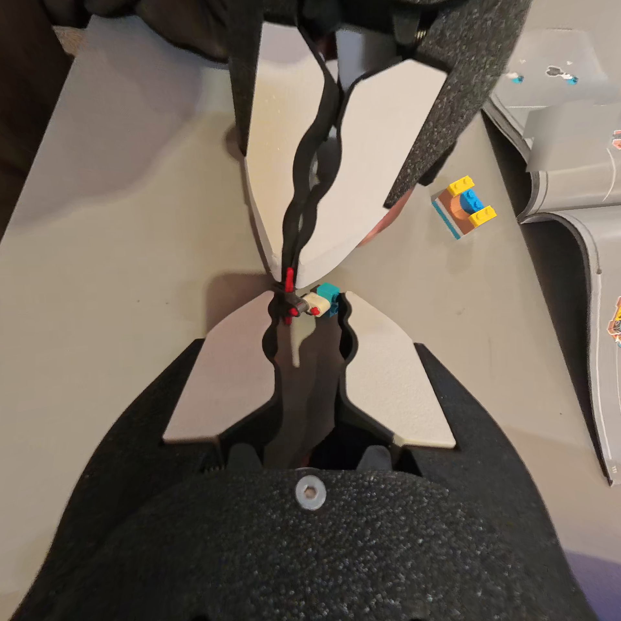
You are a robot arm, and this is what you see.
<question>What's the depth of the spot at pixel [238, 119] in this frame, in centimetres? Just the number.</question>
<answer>10.2</answer>
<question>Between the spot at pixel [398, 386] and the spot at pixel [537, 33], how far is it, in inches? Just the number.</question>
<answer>14.1</answer>
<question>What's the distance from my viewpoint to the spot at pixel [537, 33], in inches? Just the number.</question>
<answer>9.2</answer>
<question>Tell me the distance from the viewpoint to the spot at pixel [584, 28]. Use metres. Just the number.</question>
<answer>0.245</answer>
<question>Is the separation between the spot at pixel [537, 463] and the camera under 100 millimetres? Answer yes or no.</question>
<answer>no</answer>
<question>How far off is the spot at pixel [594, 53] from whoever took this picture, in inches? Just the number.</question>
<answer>9.3</answer>
